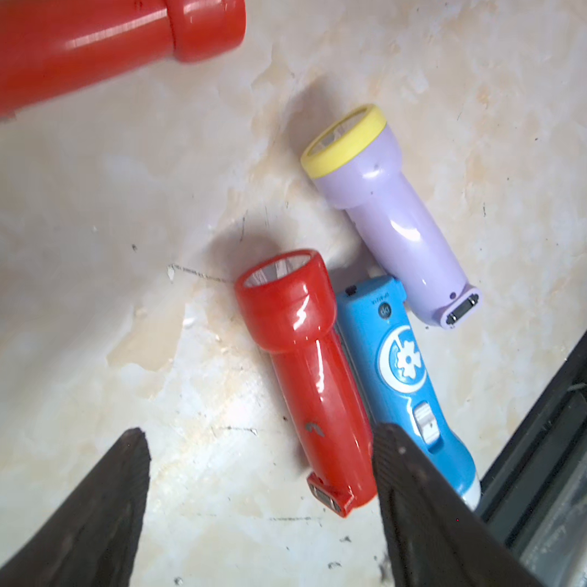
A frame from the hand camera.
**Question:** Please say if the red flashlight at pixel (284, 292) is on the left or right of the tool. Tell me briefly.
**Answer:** In this image, the red flashlight at pixel (284, 292) sits on the gripper's right.

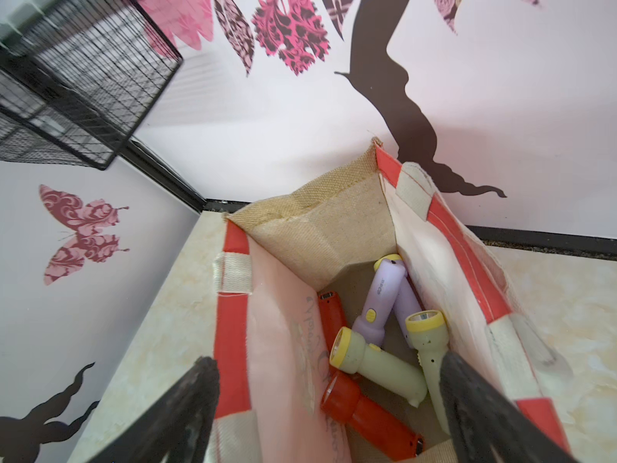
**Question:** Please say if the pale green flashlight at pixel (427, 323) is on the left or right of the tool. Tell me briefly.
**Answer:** In this image, the pale green flashlight at pixel (427, 323) sits on the gripper's right.

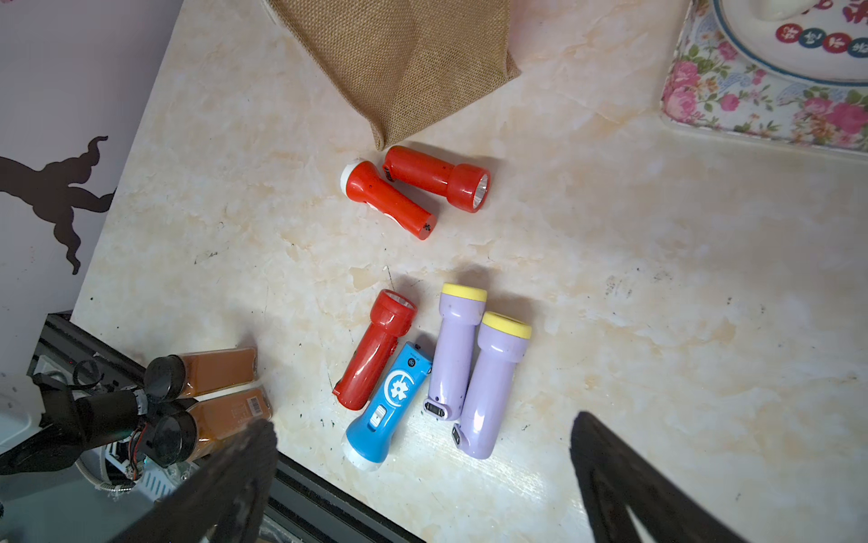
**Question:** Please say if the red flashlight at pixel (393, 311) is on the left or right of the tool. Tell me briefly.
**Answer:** In this image, the red flashlight at pixel (393, 311) sits on the gripper's left.

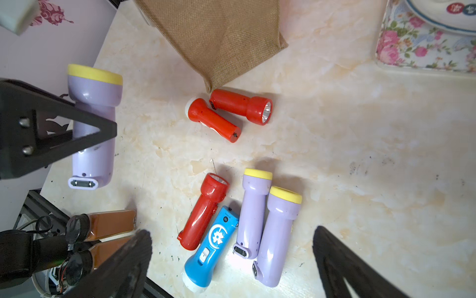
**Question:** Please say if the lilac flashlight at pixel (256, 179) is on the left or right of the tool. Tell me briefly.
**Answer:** In this image, the lilac flashlight at pixel (256, 179) sits on the gripper's right.

